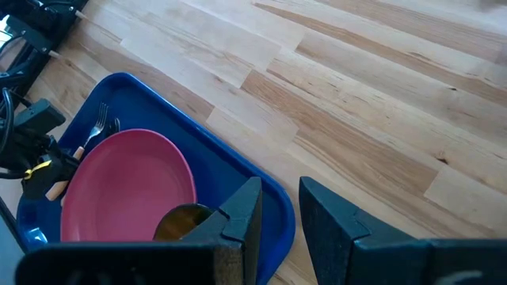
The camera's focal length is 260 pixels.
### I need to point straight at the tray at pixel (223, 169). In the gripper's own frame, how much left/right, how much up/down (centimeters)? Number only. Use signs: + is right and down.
(-6.3, 11.8)

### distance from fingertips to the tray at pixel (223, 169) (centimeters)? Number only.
28.5

